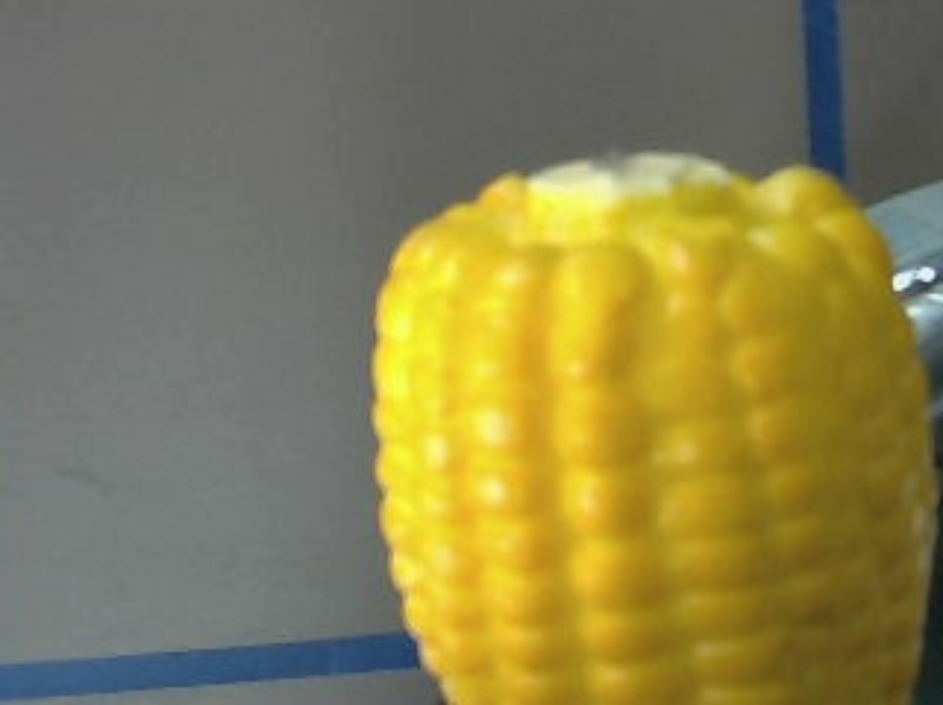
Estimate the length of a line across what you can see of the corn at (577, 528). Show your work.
Real span ≈ 5.1 cm
Edge pixels: (383, 528), (932, 528)
Span in pixels = 932 - 383 = 549 px
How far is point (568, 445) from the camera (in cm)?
11.0
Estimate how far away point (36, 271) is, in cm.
37.9
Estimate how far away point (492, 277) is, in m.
0.115
